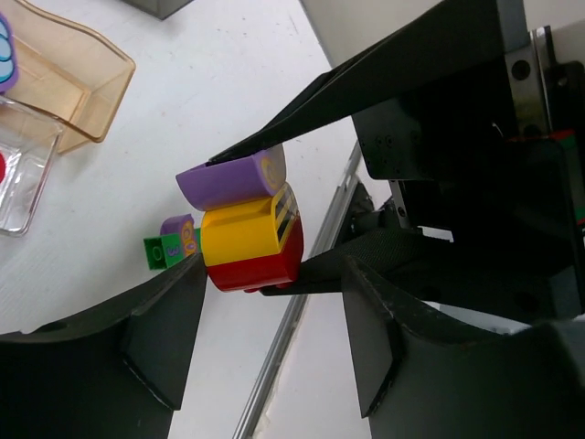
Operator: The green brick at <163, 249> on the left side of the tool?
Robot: Yep.
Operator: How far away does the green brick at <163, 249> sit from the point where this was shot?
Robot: 0.341 m.
